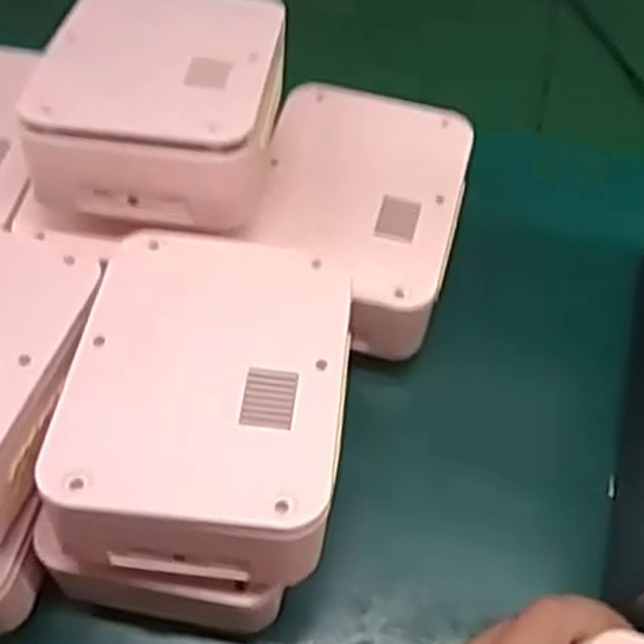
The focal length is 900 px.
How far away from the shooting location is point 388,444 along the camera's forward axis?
415mm

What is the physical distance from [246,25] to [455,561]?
0.260 meters

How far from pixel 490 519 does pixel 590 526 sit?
0.045m

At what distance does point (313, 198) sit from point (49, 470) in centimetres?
18.4

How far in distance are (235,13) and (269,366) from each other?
0.597 ft

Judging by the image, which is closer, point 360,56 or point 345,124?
point 345,124

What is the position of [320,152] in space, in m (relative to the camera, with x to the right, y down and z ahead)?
(-0.001, -0.084, 0.440)

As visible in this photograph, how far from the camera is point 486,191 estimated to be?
0.494 m

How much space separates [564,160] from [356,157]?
0.144 metres

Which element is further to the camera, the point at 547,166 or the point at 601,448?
the point at 547,166

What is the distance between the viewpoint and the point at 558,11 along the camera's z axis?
0.581m

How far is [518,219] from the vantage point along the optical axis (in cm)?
48.4

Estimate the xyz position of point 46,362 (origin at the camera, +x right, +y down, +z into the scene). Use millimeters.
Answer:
(-101, 15, 332)

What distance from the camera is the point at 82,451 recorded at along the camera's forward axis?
302mm

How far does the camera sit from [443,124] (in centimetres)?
45.5

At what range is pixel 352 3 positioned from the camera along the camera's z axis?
619 mm

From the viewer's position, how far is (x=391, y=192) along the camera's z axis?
0.428 meters

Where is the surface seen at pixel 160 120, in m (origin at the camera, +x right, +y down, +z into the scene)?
(-0.065, -0.082, 0.362)

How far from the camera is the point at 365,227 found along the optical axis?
41.5cm

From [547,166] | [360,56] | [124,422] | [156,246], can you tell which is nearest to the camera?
[124,422]

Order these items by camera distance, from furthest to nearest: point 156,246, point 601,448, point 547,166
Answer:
point 547,166 → point 601,448 → point 156,246

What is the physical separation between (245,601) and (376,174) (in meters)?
0.208

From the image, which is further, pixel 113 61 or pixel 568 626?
pixel 113 61
